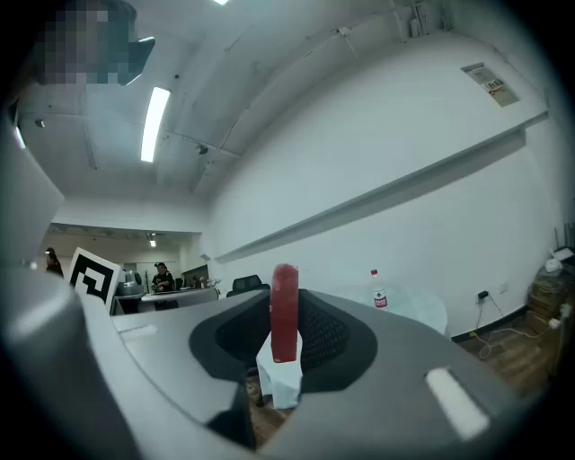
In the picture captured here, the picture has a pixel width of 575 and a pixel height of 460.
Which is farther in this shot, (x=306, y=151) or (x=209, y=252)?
(x=209, y=252)

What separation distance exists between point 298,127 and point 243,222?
1.524 m

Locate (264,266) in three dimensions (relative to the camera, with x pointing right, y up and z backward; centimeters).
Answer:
(-33.6, -57.3, -190.7)

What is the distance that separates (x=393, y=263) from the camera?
2.997 ft

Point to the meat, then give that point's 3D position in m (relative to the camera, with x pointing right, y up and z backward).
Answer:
[284, 313], at (-0.003, -0.066, -0.094)

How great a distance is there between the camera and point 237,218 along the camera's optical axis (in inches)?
84.84

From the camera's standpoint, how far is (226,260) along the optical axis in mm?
2685

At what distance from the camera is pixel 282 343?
9.0 cm

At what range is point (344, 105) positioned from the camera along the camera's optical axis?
1034 mm

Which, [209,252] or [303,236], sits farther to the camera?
[209,252]

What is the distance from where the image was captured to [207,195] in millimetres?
3088

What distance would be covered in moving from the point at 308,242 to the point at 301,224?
0.689 feet

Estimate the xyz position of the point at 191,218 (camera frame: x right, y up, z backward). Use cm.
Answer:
(-221.8, 18.8, -275.7)

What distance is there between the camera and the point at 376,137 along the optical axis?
87.4 centimetres

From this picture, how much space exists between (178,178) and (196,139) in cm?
140.2

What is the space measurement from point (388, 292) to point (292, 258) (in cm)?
105.2

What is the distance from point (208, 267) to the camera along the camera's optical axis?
3.047 metres

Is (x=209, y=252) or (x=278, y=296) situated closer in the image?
(x=278, y=296)
